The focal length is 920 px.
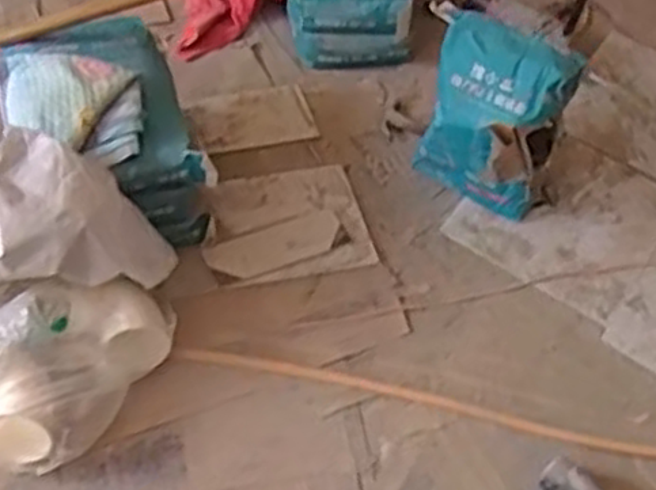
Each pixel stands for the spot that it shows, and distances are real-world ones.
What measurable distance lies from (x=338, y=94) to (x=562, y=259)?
645mm

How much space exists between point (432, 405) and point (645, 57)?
117.9cm

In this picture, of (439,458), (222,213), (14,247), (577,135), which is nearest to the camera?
(14,247)

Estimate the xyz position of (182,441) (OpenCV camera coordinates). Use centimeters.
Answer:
(-25.2, 34.1, 158.9)

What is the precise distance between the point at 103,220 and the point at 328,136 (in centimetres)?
68.7

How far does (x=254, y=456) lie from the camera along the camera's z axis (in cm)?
158.0

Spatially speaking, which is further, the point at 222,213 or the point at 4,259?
the point at 222,213

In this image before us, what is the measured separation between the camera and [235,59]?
2177 millimetres

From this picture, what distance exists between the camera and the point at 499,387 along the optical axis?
1.74 m

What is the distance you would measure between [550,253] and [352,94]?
594mm

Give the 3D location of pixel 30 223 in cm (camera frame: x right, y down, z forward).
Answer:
(-46.8, -3.4, 143.4)

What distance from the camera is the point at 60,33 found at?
1.74 meters

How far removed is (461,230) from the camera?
1.91 metres

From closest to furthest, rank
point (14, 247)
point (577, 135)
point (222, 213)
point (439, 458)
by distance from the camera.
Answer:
1. point (14, 247)
2. point (439, 458)
3. point (222, 213)
4. point (577, 135)

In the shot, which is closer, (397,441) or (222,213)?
(397,441)

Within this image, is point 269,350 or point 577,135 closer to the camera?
point 269,350

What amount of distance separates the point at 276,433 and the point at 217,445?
0.340 feet

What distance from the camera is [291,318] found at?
1.76 metres

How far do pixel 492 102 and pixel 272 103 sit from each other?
1.809 feet

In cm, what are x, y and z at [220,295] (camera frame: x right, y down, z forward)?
(-20.6, 9.7, 175.9)

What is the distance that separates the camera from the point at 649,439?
5.538ft

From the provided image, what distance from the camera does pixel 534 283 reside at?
6.074 feet

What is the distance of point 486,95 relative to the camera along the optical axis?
5.881 feet
